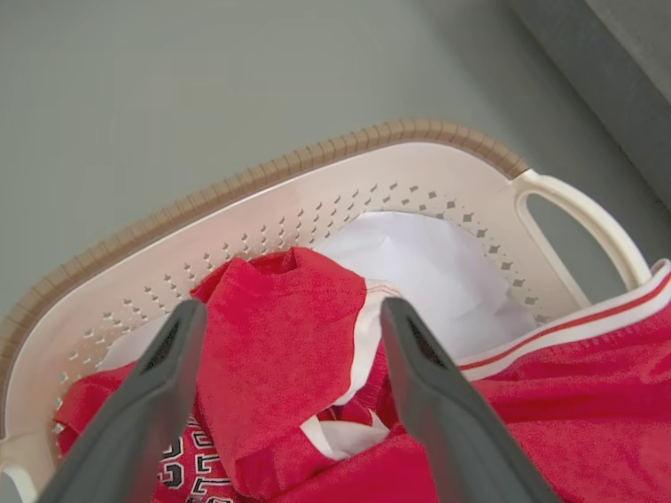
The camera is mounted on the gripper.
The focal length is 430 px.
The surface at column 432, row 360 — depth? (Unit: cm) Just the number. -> 8.7
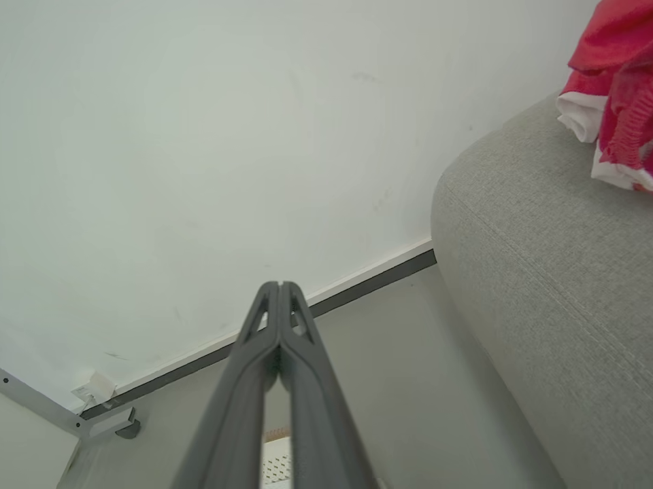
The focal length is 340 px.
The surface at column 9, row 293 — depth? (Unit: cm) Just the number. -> 71.1
